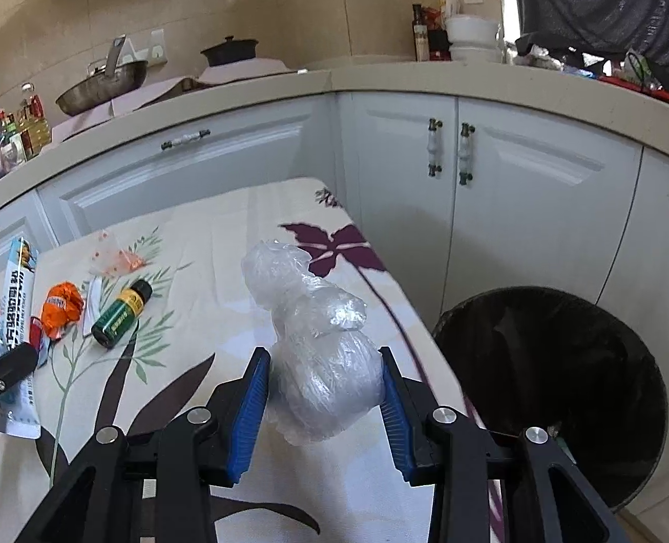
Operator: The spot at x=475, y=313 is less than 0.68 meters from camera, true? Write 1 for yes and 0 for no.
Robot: 1
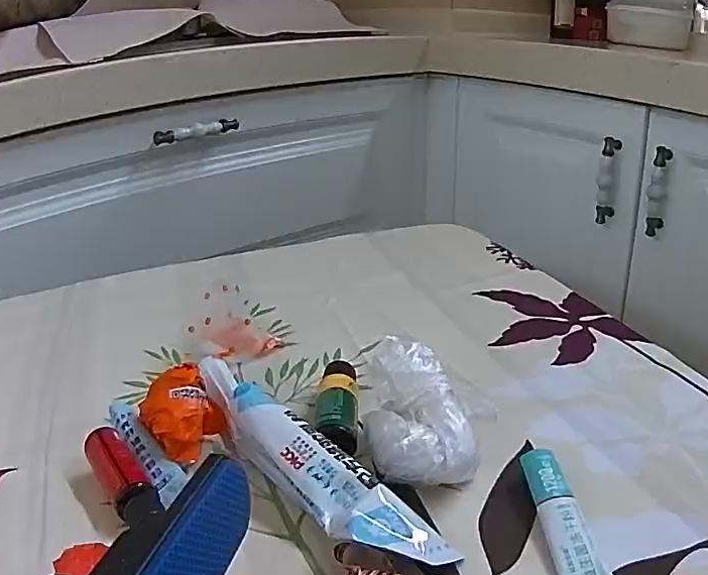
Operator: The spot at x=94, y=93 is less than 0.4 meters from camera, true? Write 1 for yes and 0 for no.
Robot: 0
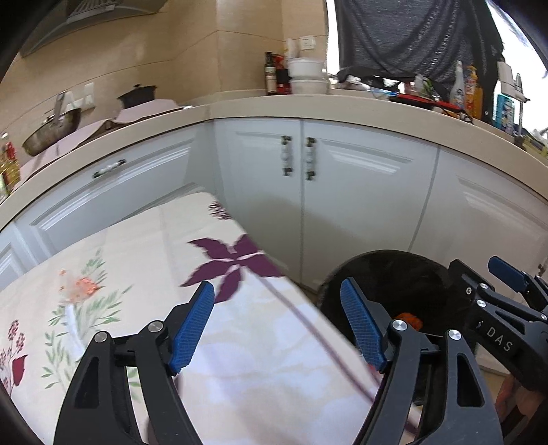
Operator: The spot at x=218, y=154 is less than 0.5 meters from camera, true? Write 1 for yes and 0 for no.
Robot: 0
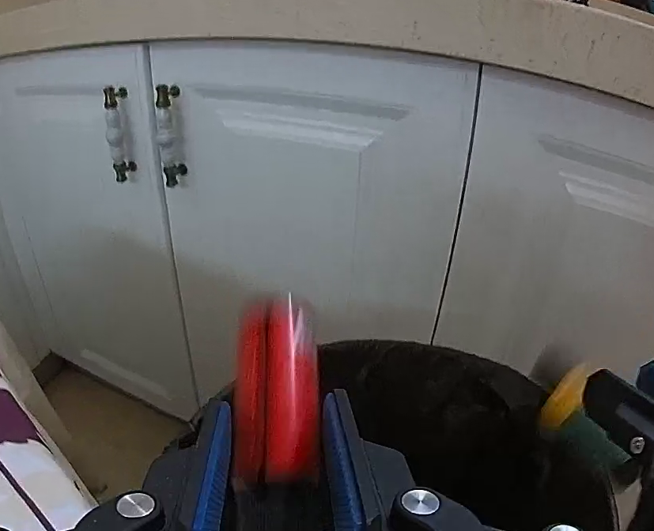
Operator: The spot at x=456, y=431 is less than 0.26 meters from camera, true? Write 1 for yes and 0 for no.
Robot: 0
